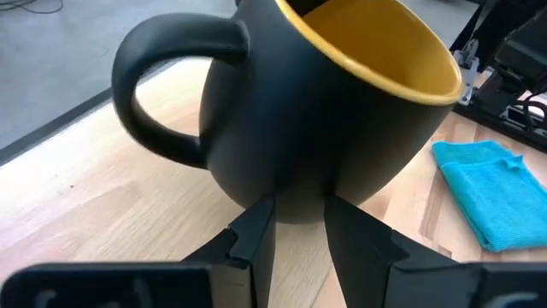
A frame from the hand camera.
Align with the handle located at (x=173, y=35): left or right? left
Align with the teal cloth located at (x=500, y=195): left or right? right
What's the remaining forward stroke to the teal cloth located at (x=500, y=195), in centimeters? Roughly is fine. 24 cm
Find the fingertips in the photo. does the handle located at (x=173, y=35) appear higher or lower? higher
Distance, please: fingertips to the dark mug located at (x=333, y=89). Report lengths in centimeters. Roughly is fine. 5 cm
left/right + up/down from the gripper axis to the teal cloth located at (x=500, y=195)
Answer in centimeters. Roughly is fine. 30 cm to the right, 12 cm down
